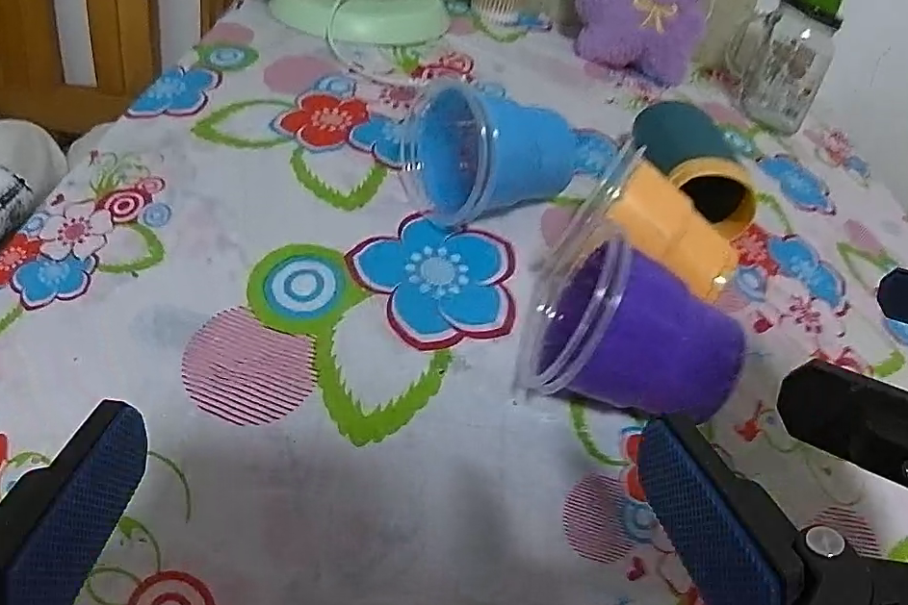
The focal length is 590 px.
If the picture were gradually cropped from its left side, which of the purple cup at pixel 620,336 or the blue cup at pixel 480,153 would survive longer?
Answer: the purple cup
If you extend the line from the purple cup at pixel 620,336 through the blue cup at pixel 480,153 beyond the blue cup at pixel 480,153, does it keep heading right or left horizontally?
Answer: left
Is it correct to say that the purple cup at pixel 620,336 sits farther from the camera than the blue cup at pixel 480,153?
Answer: no
